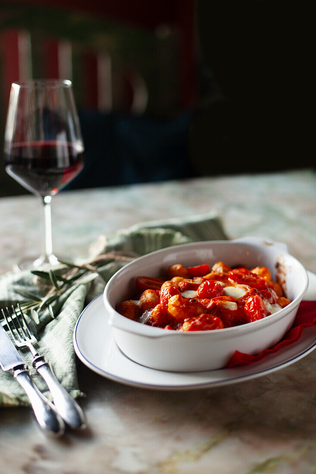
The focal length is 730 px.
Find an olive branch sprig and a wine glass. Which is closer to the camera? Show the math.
Olive branch sprig: pixel (64, 281), depth ~ 85.8 cm
Wine glass: pixel (42, 146), depth ~ 94.7 cm
Compare the depths: 85.8 < 94.7
Answer: olive branch sprig
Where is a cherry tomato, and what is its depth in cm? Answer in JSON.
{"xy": [202, 323], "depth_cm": 65.6}
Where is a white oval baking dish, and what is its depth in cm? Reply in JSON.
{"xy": [213, 341], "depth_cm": 63.2}
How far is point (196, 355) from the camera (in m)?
0.640
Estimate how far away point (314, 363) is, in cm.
72.8
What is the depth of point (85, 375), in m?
0.697
